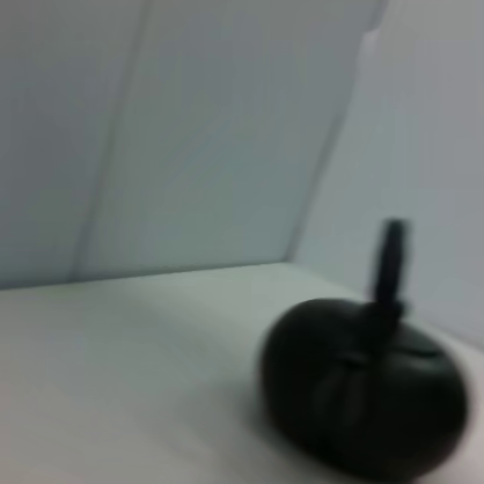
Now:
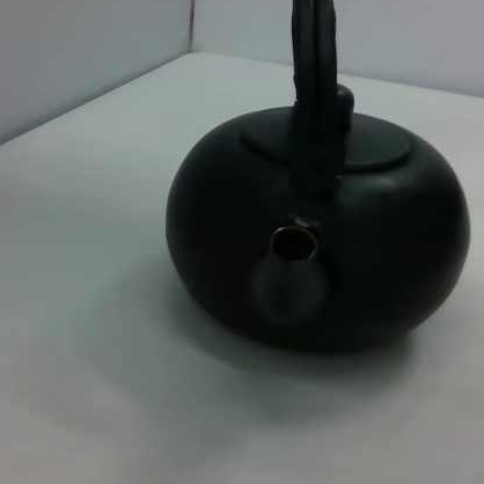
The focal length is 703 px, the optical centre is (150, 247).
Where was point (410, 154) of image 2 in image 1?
[436, 353]
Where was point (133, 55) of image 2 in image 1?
[247, 248]
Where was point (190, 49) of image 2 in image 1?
[287, 259]
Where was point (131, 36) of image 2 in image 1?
[249, 234]
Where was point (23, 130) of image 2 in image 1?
[155, 274]
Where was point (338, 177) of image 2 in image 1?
[385, 350]
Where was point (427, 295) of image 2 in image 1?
[430, 449]
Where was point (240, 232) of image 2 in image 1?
[312, 364]
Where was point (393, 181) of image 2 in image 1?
[422, 365]
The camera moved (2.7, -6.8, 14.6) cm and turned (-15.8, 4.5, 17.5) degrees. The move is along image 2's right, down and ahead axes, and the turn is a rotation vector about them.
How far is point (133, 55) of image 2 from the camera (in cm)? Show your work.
Match in image 1: (247, 248)
Lens distortion: small
With the camera's turn undone = (247, 248) rotated by (15.8, -4.5, -17.5) degrees = (160, 31)
Parallax in x = 160 - 133 = 27 px
Pixels from centre = 160 - 150 = 10 px
Depth = (focal length · move right - pixels from centre · move ahead) / parallax = (703 · 2.7 - 10 · 14.6) / 27 = (1898.1 - 146) / 27 = 1752.1 / 27 = 64.9 cm
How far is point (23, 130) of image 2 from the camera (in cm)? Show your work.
Match in image 1: (155, 274)
Lens distortion: small
With the camera's turn undone = (155, 274) rotated by (15.8, -4.5, -17.5) degrees = (78, 86)
Parallax in x = 78 - 23 = 55 px
Pixels from centre = 78 - 150 = -72 px
Depth = (focal length · move right - pixels from centre · move ahead) / parallax = (703 · 2.7 - (-72) · 14.6) / 55 = (1898.1 - (-1051.2)) / 55 = 2949.3 / 55 = 53.6 cm
